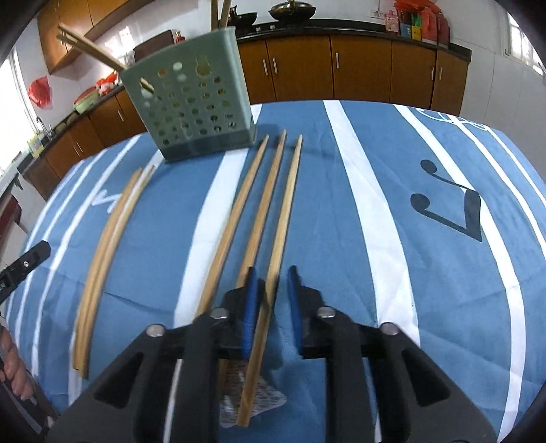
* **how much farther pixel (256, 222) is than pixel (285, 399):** 2.9 in.
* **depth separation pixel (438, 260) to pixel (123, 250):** 2.0 in.
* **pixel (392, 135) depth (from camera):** 8.7 in.
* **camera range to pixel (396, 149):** 7.9 in.
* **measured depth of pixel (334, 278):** 5.0 in.
